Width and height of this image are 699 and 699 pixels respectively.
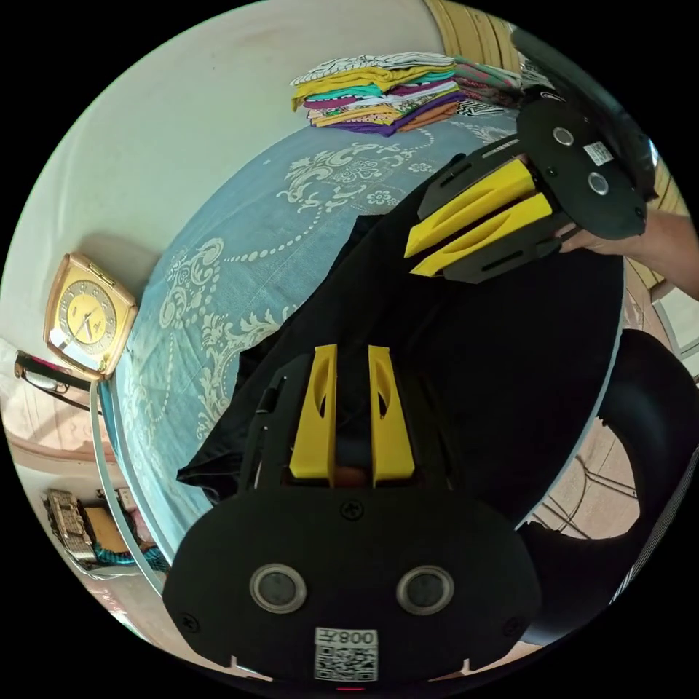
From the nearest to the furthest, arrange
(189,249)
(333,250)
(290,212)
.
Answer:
1. (333,250)
2. (290,212)
3. (189,249)

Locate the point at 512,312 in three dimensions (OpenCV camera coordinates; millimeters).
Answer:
(195, -52, 201)

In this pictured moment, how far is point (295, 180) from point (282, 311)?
15.18 inches

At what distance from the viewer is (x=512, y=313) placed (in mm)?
201

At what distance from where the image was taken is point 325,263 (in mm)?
300

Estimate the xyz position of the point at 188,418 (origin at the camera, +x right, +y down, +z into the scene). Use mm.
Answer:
(-321, 123, 312)

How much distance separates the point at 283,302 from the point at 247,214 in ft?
1.097

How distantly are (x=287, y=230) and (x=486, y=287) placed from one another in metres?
0.362

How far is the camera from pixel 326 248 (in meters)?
0.306

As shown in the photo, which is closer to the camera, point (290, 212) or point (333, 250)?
point (333, 250)

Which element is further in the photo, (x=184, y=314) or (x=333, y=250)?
(x=184, y=314)

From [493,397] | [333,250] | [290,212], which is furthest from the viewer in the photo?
[290,212]

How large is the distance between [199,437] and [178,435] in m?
0.085

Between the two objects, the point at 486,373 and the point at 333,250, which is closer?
the point at 486,373

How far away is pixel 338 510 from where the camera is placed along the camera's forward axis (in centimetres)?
4.7

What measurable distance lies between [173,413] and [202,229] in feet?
1.790

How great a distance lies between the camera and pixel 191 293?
1.301 ft

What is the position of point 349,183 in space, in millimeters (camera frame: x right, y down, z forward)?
(-6, -363, 341)

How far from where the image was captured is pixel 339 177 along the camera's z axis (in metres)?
0.356

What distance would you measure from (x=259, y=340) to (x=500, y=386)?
0.337 m

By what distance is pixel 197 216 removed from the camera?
51.3cm

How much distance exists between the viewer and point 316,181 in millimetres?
371

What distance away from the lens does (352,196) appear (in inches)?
12.87
